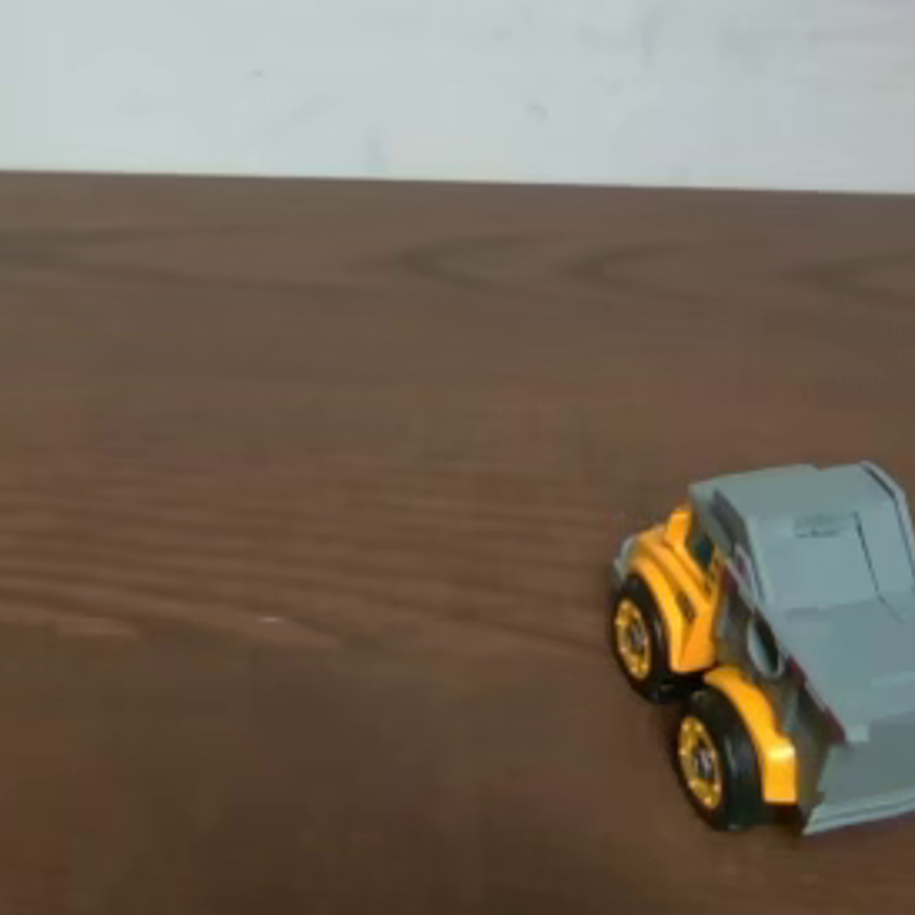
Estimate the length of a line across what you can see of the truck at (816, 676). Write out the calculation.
Physical span: about 8.8 cm
Endpoints: (689, 488), (906, 808)
Span in pixels = sqrt((906 - 689)^2 + (808 - 488)^2) = 387 px
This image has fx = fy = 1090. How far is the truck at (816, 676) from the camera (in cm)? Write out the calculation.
Depth = focal length * physical span / span in pixels = 1090 * 8.8 / 387 = 24.8 cm
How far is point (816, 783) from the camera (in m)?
0.24
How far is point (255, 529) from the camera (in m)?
0.37
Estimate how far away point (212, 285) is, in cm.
51.9
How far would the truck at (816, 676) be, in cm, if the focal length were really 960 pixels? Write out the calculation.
Depth = focal length * physical span / span in pixels = 960 * 8.8 / 387 = 21.8 cm
